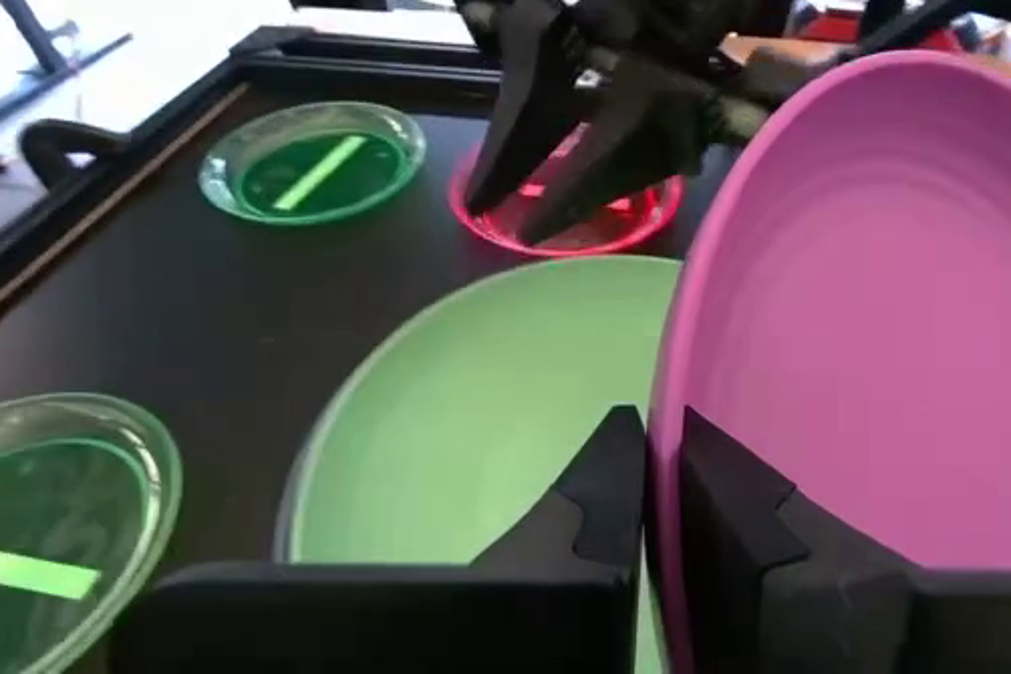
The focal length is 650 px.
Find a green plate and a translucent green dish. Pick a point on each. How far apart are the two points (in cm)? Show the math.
Green plate: at (514, 361), depth ≈ 32.0 cm
Translucent green dish: at (323, 159), depth ≈ 49.0 cm
Gap in the image plane ≈ 21.6 cm
Depth gap = 49.0 - 32.0 = 17.0 cm
Total distance = √(gap in the image plane² + depth gap²) = √(21.6² + 17.0²) = 27.5 cm
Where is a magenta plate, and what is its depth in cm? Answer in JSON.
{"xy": [939, 341], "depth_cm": 14.4}
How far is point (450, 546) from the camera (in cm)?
26.7
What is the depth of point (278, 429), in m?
0.325
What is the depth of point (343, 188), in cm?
46.4
